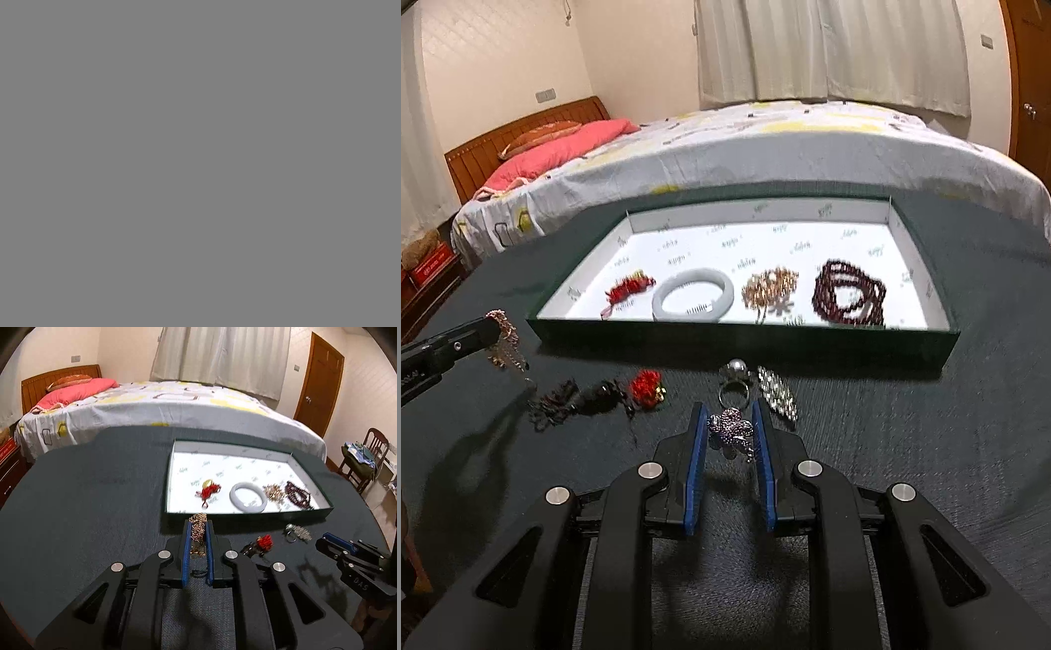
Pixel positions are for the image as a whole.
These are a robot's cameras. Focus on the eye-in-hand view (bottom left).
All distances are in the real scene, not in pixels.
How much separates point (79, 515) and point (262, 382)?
209.7 centimetres

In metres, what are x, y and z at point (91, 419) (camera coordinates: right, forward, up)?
(-0.478, 0.507, 0.300)

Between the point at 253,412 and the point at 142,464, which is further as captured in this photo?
the point at 253,412

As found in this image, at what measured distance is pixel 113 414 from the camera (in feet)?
1.689

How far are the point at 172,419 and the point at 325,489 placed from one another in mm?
576

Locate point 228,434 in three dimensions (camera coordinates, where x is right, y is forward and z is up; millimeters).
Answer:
(105, 519, 188)

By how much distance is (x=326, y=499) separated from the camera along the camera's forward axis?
0.248 metres

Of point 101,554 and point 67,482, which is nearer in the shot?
point 101,554

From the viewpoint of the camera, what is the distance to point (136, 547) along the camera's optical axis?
170 mm

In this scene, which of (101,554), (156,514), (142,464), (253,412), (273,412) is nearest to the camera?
(101,554)

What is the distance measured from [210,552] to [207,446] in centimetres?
29.8

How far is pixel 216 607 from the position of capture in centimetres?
12.8

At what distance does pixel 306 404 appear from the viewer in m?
1.605

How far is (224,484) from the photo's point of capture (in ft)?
0.922

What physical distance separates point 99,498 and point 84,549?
93 millimetres

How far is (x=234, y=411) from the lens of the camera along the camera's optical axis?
1.733ft

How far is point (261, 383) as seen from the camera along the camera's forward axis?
1.463 m
